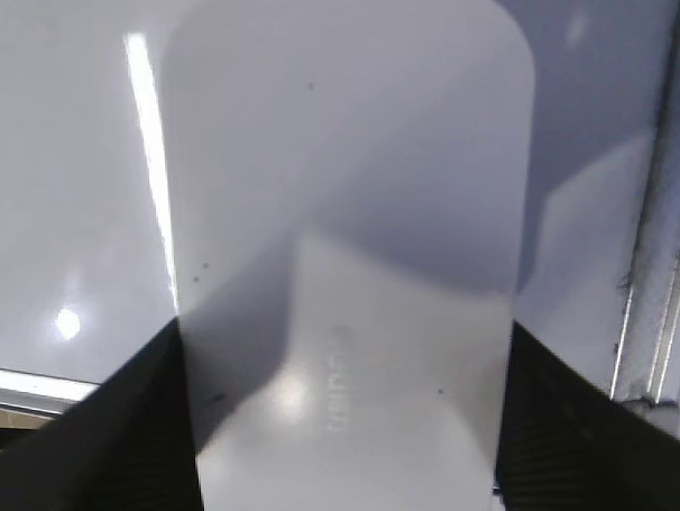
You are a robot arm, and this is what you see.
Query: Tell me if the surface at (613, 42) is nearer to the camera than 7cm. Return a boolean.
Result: false
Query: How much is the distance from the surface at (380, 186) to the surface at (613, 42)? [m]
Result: 0.084
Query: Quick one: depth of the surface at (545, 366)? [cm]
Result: 9.2
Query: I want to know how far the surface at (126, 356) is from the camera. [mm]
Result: 218
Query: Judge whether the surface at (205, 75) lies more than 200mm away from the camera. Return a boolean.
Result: false
